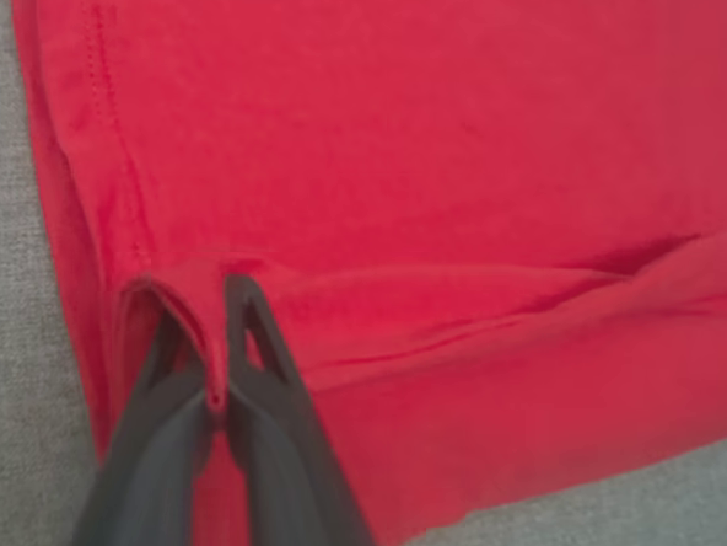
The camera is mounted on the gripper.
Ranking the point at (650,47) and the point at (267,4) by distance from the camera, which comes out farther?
The point at (650,47).

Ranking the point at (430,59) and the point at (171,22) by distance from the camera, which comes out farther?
The point at (430,59).

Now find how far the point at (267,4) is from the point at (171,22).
1.2 inches.

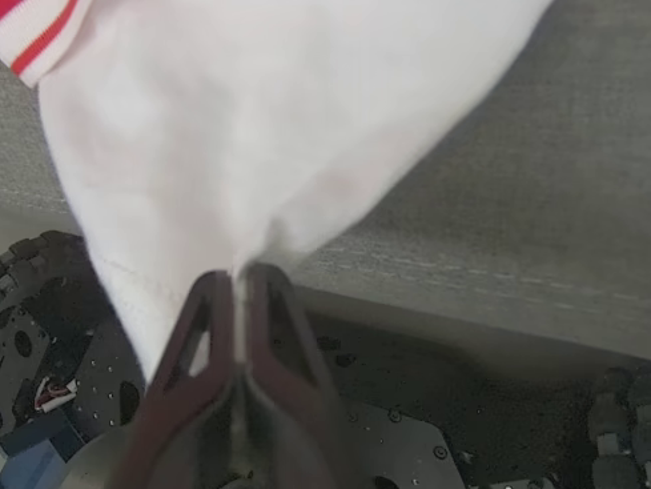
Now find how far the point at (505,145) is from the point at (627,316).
1.6 inches.

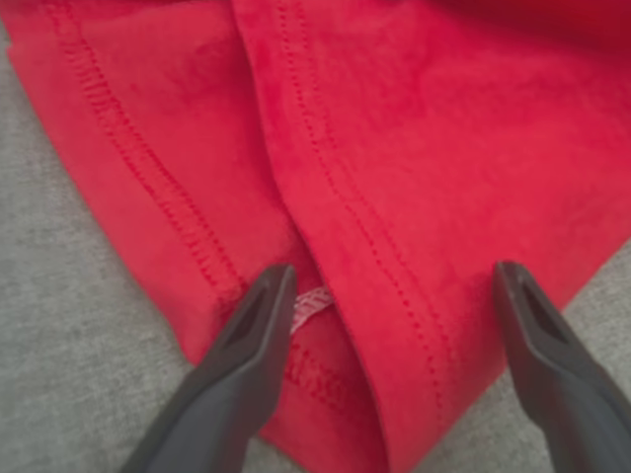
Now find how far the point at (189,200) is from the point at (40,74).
2.1 inches.

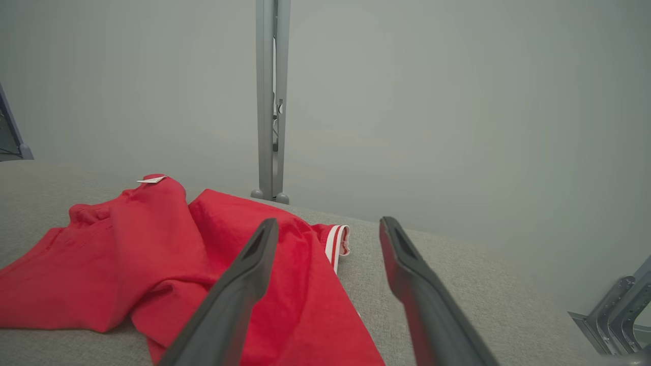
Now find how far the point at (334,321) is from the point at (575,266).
30.6 inches.

